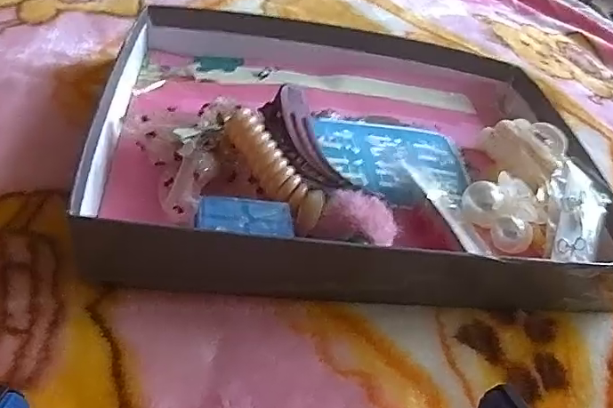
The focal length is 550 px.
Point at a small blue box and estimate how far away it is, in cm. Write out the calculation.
Position in the image: (218, 212)
Edges: (196, 211), (292, 221)
Apparent span = √((292 - 196)² + (221 - 211)²) = 97 px
Real span ≈ 4.3 cm
Distance = focal length × real span / apparent span = 550 × 4.3 / 97 = 24.4 cm
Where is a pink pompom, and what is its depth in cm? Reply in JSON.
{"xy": [357, 217], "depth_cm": 23.9}
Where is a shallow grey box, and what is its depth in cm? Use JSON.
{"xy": [125, 252], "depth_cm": 22.3}
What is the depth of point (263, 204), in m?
0.249
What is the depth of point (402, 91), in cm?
39.8
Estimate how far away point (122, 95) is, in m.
0.313
